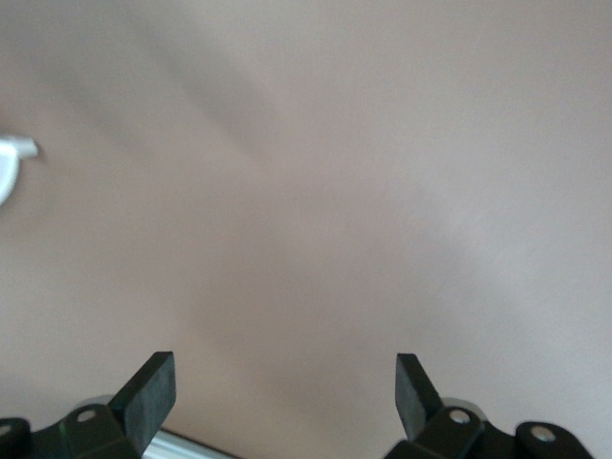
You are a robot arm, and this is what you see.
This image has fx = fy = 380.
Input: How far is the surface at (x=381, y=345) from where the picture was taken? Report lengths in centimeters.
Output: Around 39.2 centimeters.
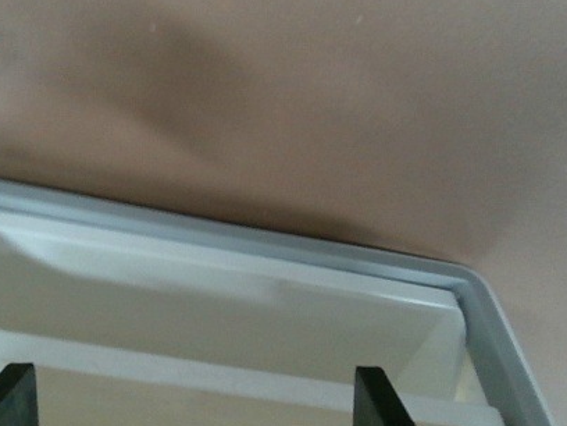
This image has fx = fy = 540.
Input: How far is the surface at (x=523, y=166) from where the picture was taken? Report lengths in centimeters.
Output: Around 25.9 centimeters.
